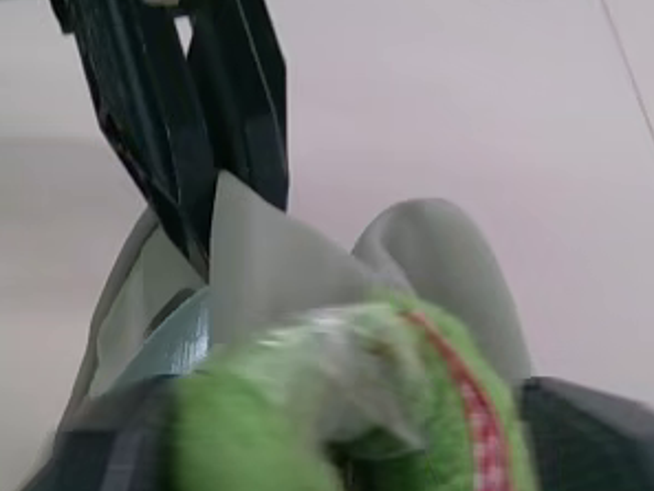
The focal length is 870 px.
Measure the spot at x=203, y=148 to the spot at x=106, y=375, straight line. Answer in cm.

5.2 cm

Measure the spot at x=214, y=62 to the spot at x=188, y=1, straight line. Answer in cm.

1.7 cm

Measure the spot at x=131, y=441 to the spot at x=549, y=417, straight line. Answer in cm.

3.9 cm

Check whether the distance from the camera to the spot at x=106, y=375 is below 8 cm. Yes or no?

No

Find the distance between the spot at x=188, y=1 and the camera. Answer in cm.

17.8 cm

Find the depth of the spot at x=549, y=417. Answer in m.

0.083 m

